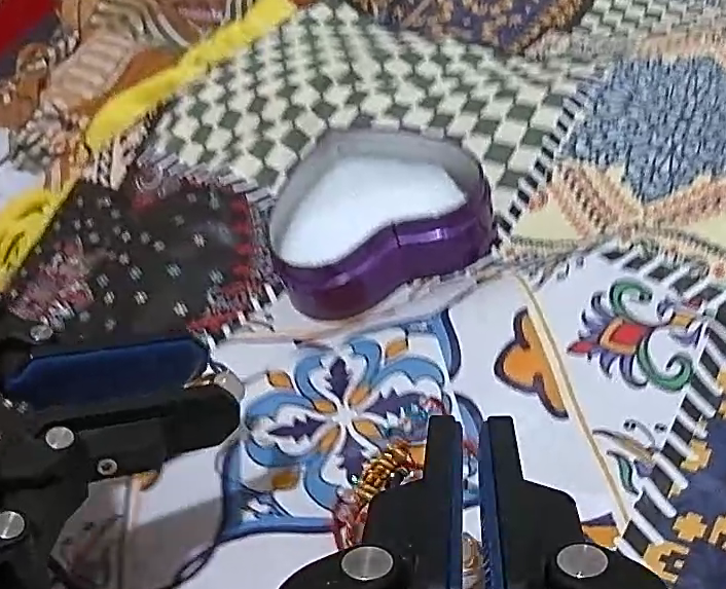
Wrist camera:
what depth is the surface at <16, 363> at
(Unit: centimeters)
15.6 cm
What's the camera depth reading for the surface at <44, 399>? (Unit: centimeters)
15.9 cm
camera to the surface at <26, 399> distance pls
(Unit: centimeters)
15.7 cm
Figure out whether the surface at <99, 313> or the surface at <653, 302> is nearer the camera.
The surface at <653, 302>
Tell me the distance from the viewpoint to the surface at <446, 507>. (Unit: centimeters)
9.2 cm
